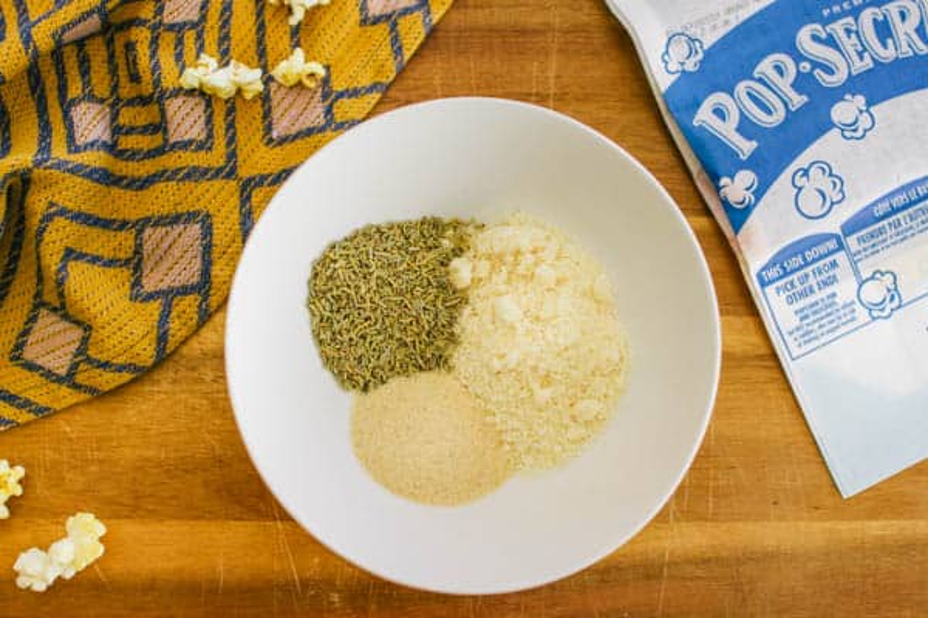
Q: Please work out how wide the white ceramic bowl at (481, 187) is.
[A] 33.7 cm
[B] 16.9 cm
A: [B]
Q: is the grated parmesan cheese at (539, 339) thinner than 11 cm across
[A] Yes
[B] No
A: [A]
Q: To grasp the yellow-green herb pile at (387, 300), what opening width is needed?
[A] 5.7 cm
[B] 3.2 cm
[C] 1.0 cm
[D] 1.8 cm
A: [A]
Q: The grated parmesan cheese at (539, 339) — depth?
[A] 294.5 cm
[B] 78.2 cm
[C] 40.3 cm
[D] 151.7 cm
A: [C]
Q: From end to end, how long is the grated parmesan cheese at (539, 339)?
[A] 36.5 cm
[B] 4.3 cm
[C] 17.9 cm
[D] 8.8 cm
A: [D]
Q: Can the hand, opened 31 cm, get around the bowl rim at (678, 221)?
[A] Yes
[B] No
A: [A]
